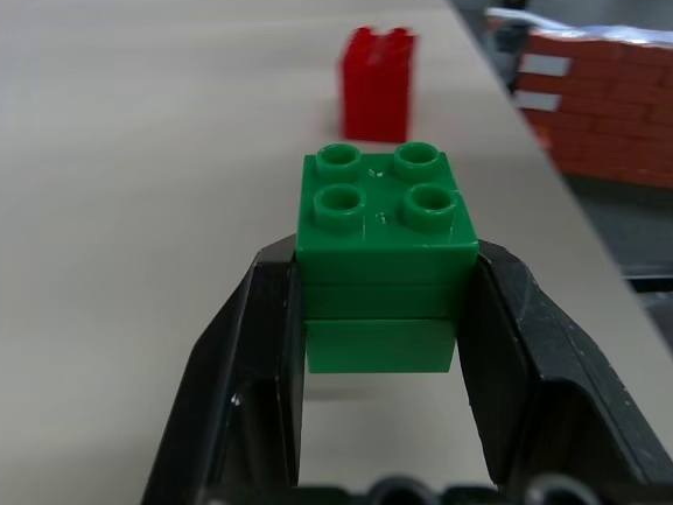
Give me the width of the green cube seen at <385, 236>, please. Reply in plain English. I'd put it at 0.032 m.
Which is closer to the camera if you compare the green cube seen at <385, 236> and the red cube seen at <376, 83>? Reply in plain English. It's the green cube.
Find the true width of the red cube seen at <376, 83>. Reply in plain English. Looks like 0.029 m.
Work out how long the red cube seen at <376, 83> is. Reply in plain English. close to 0.046 m
